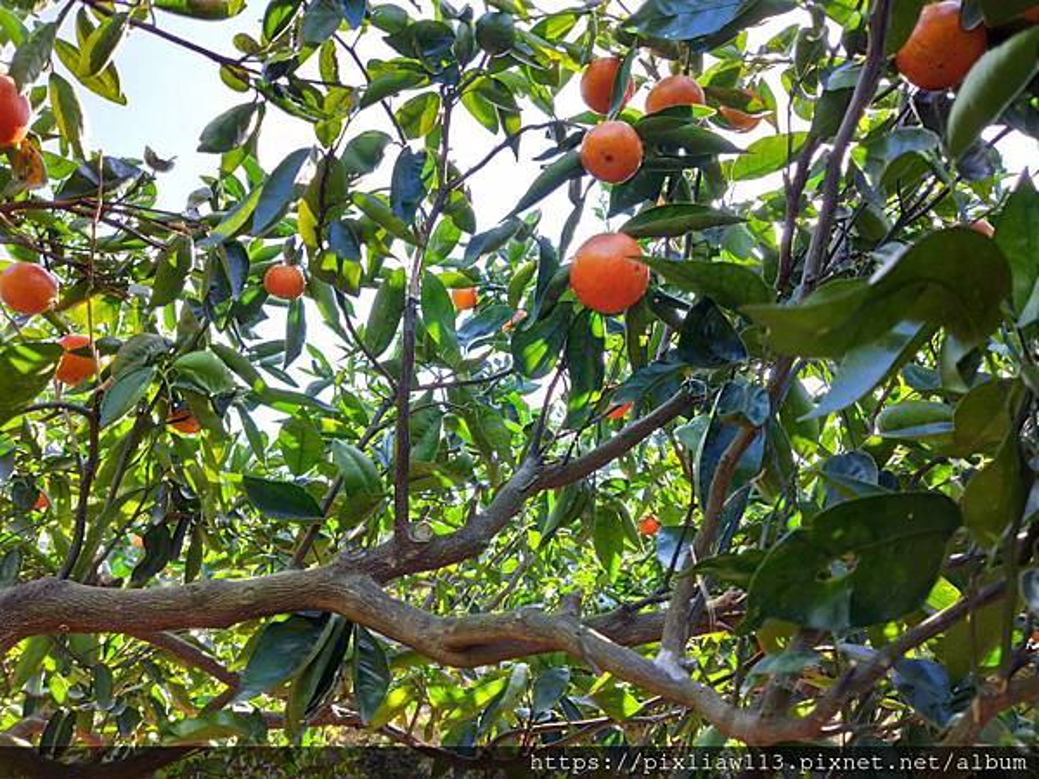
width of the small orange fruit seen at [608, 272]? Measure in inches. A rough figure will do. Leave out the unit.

2

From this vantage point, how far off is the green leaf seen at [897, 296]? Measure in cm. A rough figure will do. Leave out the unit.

59

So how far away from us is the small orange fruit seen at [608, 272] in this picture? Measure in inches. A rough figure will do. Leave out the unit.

38

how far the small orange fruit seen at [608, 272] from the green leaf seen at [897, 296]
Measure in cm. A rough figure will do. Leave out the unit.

40

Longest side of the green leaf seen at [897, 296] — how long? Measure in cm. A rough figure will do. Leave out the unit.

10

